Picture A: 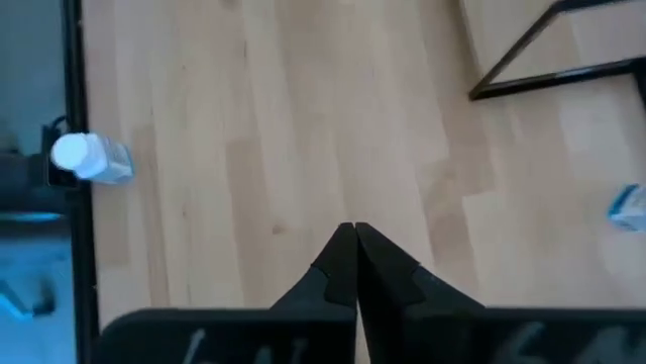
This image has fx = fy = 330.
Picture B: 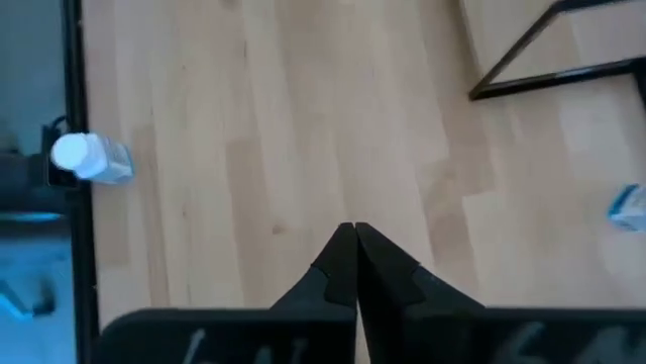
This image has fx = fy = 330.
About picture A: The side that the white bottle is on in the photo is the left.
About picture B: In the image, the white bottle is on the left.
